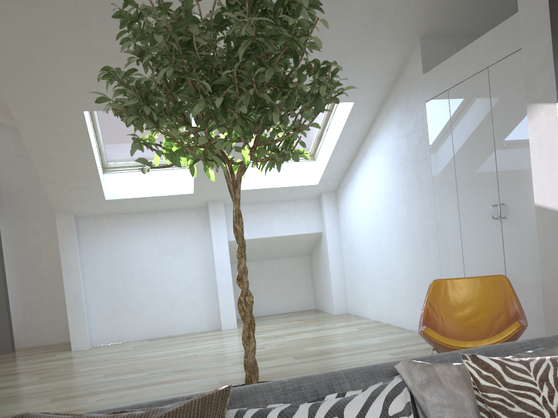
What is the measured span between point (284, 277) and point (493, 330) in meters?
5.62

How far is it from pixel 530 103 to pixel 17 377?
5378mm

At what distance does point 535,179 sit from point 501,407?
9.03 ft

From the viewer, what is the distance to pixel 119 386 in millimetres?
5122

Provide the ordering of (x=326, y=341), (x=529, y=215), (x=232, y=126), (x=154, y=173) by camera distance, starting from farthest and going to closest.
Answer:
(x=154, y=173), (x=326, y=341), (x=529, y=215), (x=232, y=126)

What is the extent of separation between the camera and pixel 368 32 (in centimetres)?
550

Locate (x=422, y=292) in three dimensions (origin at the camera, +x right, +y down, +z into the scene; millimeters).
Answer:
(1452, 843, 5976)

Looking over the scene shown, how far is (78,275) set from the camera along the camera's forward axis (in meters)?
7.65

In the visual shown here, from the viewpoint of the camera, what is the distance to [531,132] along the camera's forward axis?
384cm

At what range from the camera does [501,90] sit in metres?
4.41

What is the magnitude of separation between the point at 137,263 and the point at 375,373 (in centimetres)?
661

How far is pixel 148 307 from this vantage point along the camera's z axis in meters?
7.95

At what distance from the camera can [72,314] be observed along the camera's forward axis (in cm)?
760

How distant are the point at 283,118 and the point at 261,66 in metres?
0.28

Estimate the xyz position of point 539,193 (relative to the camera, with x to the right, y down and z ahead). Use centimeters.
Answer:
(168, -11, 379)

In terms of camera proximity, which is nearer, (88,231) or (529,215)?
(529,215)

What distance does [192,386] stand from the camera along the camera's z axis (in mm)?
4795

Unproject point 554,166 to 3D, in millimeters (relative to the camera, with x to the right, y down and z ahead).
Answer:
(1702, -264, 3636)

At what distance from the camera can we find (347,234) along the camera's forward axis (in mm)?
8081

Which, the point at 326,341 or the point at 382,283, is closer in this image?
the point at 326,341

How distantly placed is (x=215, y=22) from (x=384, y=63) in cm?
427

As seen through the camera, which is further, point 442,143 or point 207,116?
point 442,143

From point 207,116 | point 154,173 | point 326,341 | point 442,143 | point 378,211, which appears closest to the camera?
point 207,116
